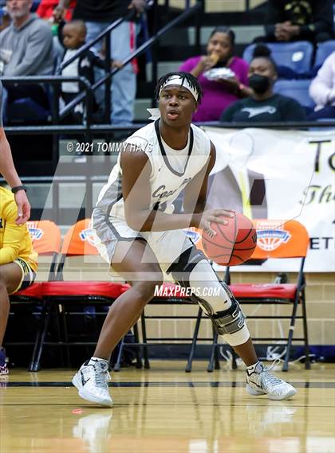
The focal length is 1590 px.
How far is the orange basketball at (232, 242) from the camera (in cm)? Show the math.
Opposite edges: (201, 239), (257, 239)
True size ≈ 31.0 cm
Apparent size = 257 − 201 = 56 px
Depth = focal length × true size / apparent size = 1590 × 31.0 / 56 = 880.2 cm
